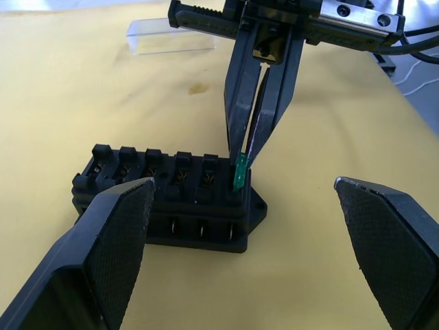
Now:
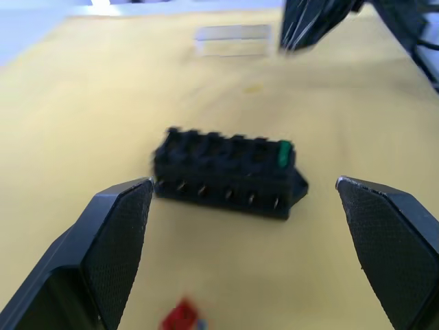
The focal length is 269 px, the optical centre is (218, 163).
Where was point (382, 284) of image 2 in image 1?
on the gripper
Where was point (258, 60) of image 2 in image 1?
[202, 55]
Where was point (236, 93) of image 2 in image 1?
[178, 96]
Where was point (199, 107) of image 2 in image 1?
[134, 117]
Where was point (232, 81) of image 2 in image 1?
[172, 82]
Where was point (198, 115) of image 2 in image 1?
[133, 126]
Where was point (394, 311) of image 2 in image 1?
on the gripper
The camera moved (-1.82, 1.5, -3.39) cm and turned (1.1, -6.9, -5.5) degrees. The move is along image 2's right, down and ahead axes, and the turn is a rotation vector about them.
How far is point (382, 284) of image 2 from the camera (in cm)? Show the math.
Match in image 1: it moves with the camera, so can't triangulate
Depth by eye ~ 7.5 cm
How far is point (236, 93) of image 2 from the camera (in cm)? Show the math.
Match in image 1: (178, 96)
Lens distortion: small
Without the rotation = (178, 96) rotated by (-1.1, 6.9, 5.5) degrees = (217, 100)
Shift in x = 217 - 236 = -19 px
Pixels from centre = 217 - 218 = -1 px
Depth = (focal length * move right - pixels from centre * move ahead) / shift = (269 * (-1.82) - (-1) * (-3.39)) / (-19) = (-489.58 - 3.39) / (-19) = -492.97 / (-19) = 25.9 cm
